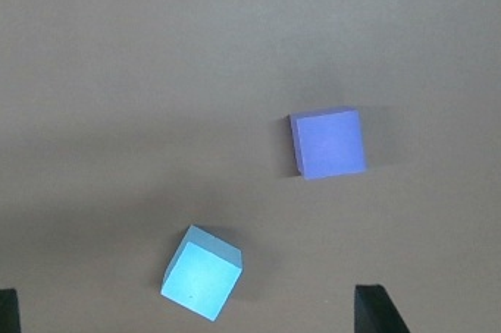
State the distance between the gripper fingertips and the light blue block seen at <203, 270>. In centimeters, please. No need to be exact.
40 centimeters

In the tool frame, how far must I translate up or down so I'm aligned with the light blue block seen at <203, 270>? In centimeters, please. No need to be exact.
down: 16 centimeters

